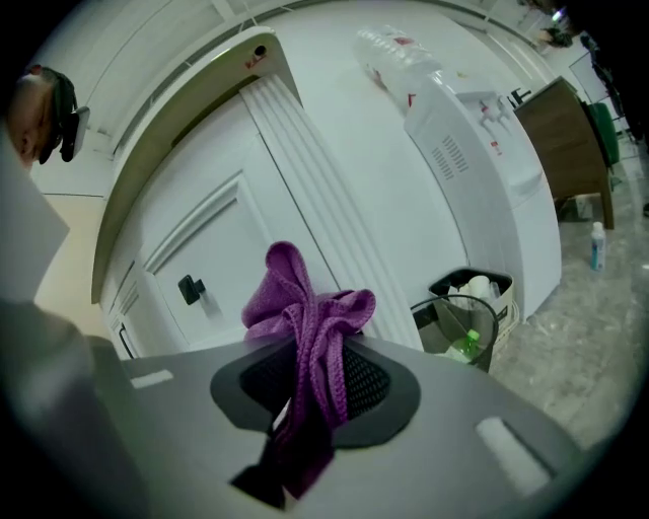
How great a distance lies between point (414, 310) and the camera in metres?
0.54

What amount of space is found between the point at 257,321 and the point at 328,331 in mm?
58

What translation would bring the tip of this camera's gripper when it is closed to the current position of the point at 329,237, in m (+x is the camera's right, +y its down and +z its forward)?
(0.011, -0.069, 0.020)

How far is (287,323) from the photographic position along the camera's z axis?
0.330 ft

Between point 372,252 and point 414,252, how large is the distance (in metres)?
0.50

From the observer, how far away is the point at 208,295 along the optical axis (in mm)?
154

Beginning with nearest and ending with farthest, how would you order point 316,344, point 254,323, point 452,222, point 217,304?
point 316,344
point 254,323
point 217,304
point 452,222

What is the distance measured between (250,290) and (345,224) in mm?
112

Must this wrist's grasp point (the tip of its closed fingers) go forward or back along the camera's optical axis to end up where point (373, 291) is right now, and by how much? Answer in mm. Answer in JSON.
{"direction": "forward", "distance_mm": 20}

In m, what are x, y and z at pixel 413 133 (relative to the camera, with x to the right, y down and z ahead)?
(0.353, -0.491, 0.461)

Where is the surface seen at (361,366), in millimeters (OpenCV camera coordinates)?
(20, 59, 71)

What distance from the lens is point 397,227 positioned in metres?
0.53

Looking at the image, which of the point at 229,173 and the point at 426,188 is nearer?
the point at 229,173

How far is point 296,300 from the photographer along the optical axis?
0.340ft

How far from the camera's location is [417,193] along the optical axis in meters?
0.51

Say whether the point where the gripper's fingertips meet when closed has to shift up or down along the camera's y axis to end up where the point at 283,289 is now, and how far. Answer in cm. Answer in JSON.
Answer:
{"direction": "up", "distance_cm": 3.0}

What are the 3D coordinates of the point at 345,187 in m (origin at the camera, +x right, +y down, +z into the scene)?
(0.018, -0.058, 0.121)

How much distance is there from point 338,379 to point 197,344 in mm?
219

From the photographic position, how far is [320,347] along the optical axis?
88 millimetres

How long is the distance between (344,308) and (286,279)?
0.04 meters

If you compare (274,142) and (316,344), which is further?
(274,142)

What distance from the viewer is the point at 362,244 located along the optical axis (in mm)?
124

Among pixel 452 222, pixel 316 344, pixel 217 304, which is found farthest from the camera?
pixel 452 222

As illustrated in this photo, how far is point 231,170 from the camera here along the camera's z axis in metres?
0.13

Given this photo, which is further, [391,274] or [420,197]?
[420,197]

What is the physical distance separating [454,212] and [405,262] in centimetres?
29.3

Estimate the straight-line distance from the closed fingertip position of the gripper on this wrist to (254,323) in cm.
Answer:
5.0
